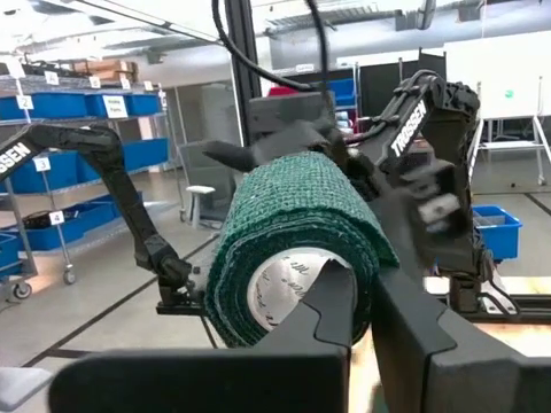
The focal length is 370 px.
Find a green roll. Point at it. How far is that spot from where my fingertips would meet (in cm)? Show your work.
Where the fingertips would meet: at (363, 271), depth ~ 10.9 cm
Green roll: at (299, 210), depth ~ 9.4 cm
Ahead = object depth - fingertip depth = 9.4 - 10.9 = -1.5 cm
Right of the fingertips ~ -1.8 cm
Down from the fingertips ~ -1.8 cm
Total distance = sqrt(ahead**2 + right**2 + down**2) = sqrt((-1.5)**2 + (-1.8)**2 + (-1.8)**2) = 3.0 cm
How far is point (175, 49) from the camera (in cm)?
463.8
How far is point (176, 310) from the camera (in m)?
0.78
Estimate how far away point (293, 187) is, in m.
0.10
